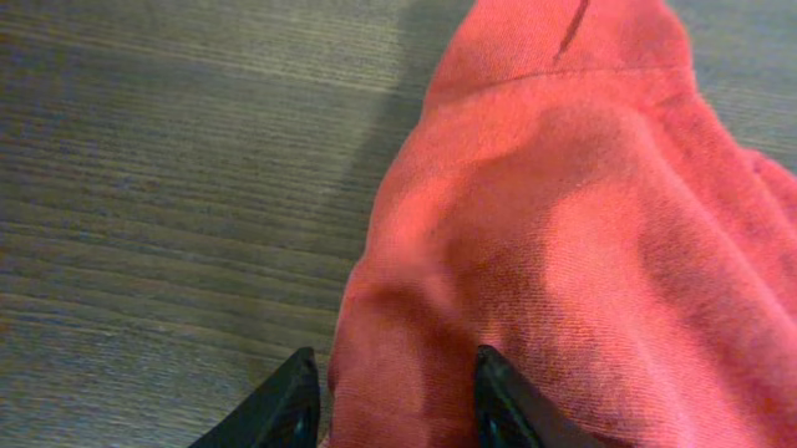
The horizontal offset in the image from the tool tip to the orange-red cloth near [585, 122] is 0.051m right.
The along-axis distance from the fingertips to the orange-red cloth works out to 0.038m.
According to the wrist camera, the orange-red cloth sits relative to the claw's center line at 0.049m up.
